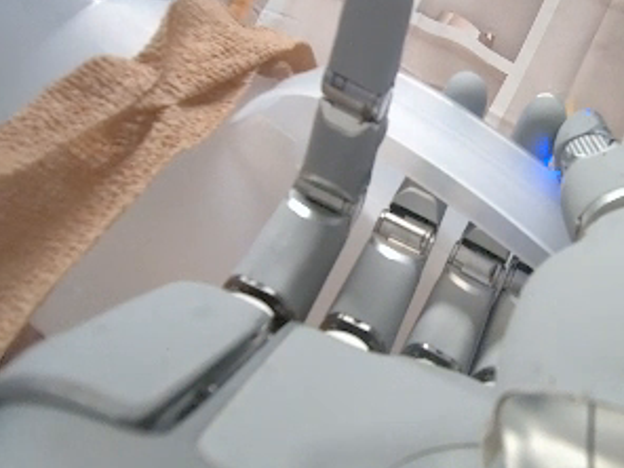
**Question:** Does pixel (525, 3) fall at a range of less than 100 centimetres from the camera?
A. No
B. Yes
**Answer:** B. Yes

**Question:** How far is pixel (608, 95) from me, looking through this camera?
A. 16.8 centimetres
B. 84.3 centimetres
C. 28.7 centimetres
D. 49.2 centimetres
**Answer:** D. 49.2 centimetres

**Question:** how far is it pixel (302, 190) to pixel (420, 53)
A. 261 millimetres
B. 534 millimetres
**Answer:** B. 534 millimetres

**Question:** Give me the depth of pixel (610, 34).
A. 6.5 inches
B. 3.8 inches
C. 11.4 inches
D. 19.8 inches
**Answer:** D. 19.8 inches

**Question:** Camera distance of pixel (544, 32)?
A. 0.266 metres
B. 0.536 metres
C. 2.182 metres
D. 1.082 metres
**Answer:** B. 0.536 metres

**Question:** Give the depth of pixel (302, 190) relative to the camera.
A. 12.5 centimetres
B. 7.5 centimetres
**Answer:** A. 12.5 centimetres

